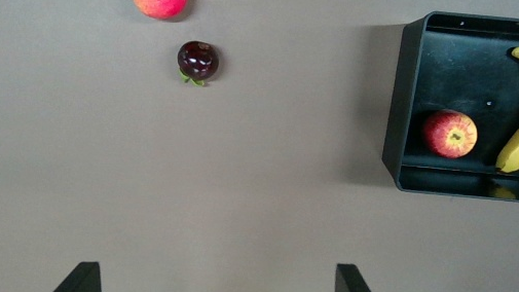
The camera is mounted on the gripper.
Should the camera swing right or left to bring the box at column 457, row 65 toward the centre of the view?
right
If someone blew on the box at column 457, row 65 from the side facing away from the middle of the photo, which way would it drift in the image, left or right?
left
